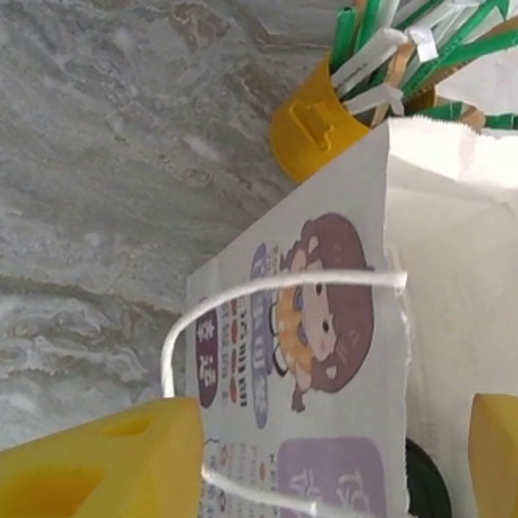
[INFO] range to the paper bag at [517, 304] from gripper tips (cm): 25.1
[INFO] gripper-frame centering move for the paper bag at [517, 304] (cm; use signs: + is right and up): [9.7, -11.7]
